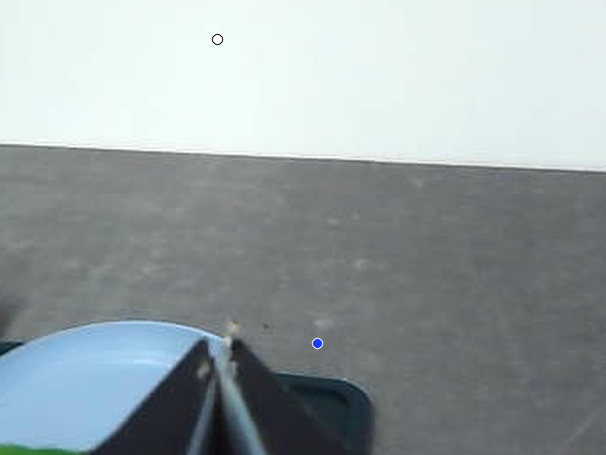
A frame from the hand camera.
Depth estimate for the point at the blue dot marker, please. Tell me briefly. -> About 21.6 inches from the camera.
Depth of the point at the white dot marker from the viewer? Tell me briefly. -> About 30.4 inches.
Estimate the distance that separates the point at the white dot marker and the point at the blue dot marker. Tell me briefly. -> Looks like 14.0 inches.
